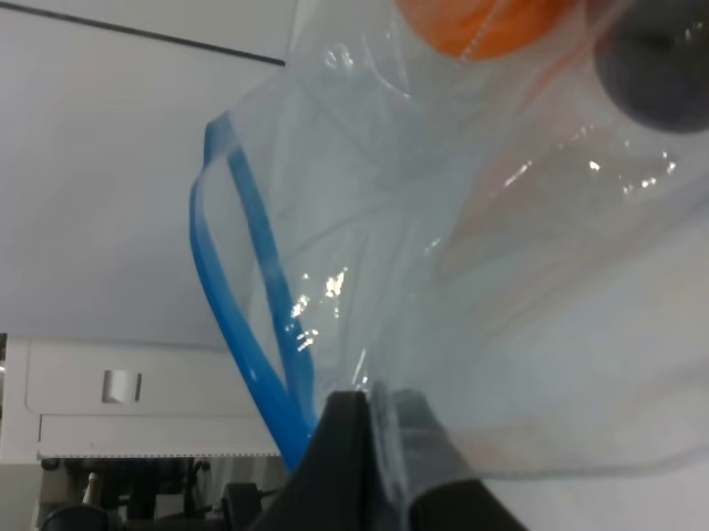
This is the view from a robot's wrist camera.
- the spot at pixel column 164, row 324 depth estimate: 801mm
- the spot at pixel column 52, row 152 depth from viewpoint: 681mm
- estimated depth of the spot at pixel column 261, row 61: 692mm
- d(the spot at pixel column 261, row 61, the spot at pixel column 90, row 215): 246mm
